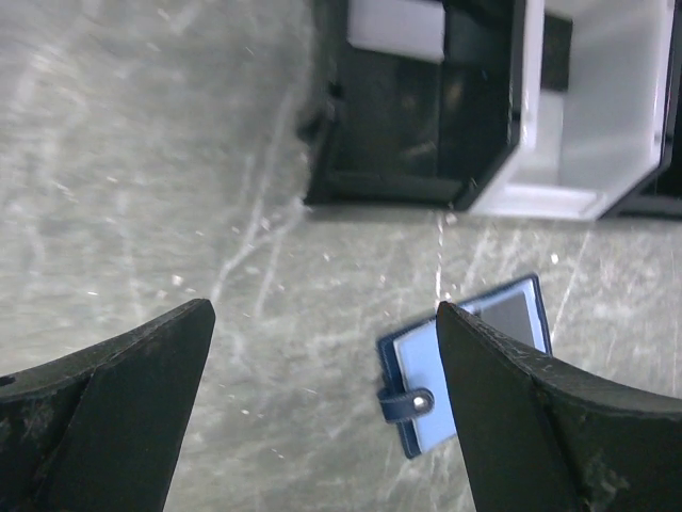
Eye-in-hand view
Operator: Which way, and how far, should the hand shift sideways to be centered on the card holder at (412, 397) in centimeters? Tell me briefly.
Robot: That's 4.9 centimetres to the right.
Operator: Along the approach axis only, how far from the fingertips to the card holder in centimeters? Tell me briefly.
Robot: Approximately 3.2 centimetres.
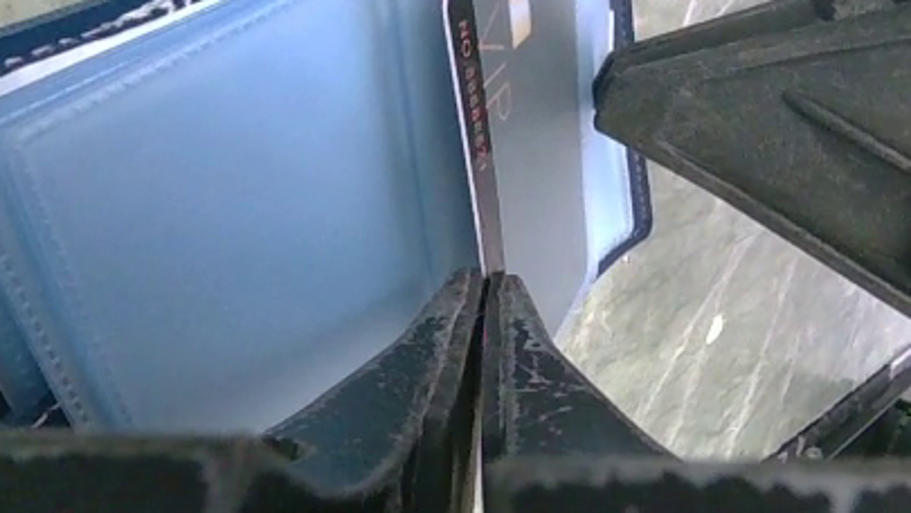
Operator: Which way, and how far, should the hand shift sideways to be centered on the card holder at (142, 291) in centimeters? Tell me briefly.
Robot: That's 5.2 centimetres to the left.
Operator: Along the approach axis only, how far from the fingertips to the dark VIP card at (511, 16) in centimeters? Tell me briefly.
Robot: Approximately 3.4 centimetres.
